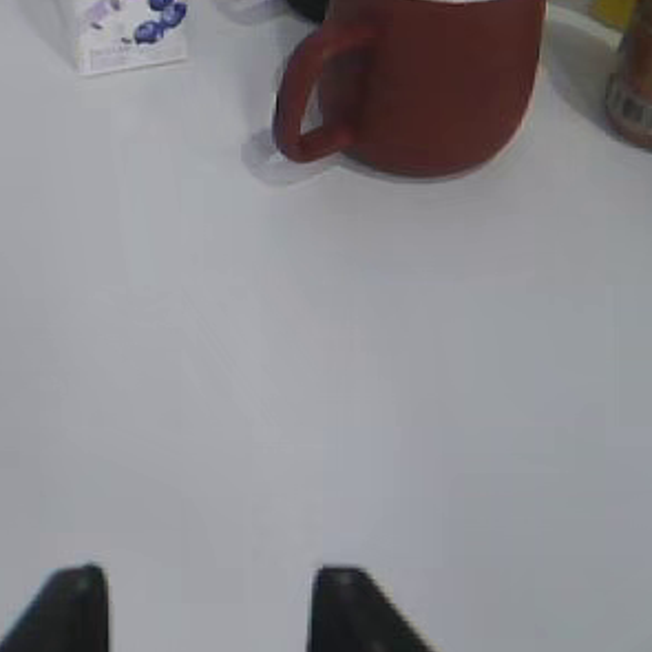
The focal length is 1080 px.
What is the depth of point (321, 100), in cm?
45.6
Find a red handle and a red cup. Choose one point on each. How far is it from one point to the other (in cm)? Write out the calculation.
Red handle: pixel (341, 38), depth ~ 41.6 cm
Red cup: pixel (418, 60), depth ~ 41.5 cm
Difference across the image ~ 3.1 cm
Depth difference = 41.6 - 41.5 = 0.1 cm
Distance = sqrt(difference across the image**2 + depth difference**2) = sqrt(3.1**2 + 0.1**2) = 3.1 cm
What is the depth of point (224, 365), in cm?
38.9
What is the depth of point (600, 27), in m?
0.541
